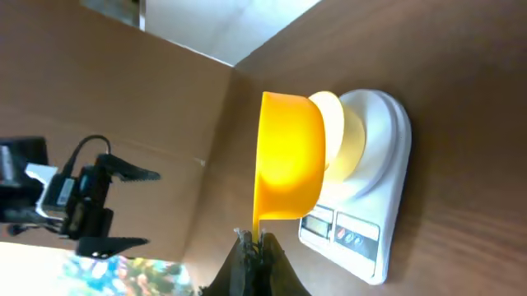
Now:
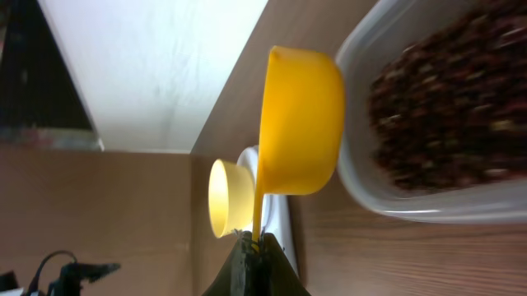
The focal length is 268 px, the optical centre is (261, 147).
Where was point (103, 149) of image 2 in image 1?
[143, 29]
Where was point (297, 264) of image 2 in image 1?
[388, 253]
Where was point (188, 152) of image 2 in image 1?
[231, 66]
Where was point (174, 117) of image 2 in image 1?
[237, 20]
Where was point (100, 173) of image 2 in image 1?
[134, 56]
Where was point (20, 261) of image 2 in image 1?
[38, 119]
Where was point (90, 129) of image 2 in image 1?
[137, 0]
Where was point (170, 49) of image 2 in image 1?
out of view
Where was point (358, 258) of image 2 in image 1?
out of view
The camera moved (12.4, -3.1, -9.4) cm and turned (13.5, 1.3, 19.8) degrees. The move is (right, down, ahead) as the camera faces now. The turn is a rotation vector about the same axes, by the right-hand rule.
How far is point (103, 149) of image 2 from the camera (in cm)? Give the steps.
Match in image 1: (143, 29)
Lens distortion: small
With the camera's turn undone = (143, 29) rotated by (-13.5, -1.3, -19.8) degrees = (121, 141)
Disparity in x = 121 − 103 = 18 px
Pixels from centre = 121 − 261 = -140 px
Depth = (focal length × move right − pixels from centre × move ahead) / disparity = (268 × 12.4 − (-140) × (-9.4)) / 18 = (3323.2 − 1316) / 18 = 2007.2 / 18 = 111.5 cm
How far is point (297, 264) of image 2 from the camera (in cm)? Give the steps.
Match in image 1: (388, 253)
Lens distortion: small
With the camera's turn undone = (388, 253) rotated by (-13.5, -1.3, -19.8) degrees = (436, 275)
Disparity in x = 436 − 297 = 139 px
Pixels from centre = 436 − 261 = 175 px
Depth = (focal length × move right − pixels from centre × move ahead) / disparity = (268 × 12.4 − 175 × (-9.4)) / 139 = (3323.2 − (-1645)) / 139 = 4968.2 / 139 = 35.7 cm
